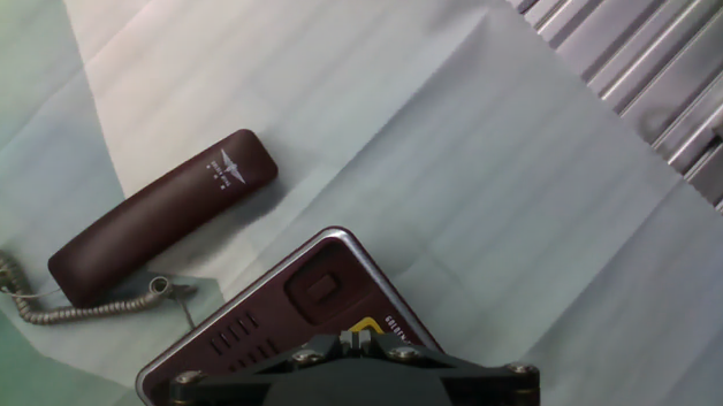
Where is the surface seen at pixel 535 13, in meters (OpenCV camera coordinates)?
(0.149, -0.163, 0.444)

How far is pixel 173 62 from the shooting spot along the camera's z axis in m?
0.43

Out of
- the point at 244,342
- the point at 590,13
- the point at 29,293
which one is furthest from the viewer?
the point at 590,13

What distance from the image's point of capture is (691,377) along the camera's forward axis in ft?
1.45

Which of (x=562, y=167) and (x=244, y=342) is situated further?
(x=562, y=167)

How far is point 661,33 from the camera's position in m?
0.45

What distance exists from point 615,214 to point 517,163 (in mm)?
94

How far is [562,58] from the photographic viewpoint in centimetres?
44.2

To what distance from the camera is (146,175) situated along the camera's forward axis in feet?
1.39

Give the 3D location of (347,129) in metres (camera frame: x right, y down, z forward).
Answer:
(-0.012, -0.061, 0.432)

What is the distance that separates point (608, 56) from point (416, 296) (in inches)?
10.33

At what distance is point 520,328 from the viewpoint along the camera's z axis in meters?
0.44

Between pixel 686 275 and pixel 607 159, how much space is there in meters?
0.12

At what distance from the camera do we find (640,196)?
1.452ft

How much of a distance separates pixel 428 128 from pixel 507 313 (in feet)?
0.55

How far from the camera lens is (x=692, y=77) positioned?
0.45 meters

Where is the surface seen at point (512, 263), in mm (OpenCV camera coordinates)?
(127, 51, 437)

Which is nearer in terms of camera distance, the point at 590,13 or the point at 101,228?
the point at 101,228

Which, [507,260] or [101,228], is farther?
[507,260]

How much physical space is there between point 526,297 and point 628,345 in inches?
3.76

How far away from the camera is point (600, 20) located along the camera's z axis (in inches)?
17.54

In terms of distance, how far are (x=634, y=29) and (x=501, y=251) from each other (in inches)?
8.81

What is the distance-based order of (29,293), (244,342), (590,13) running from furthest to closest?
(590,13), (29,293), (244,342)
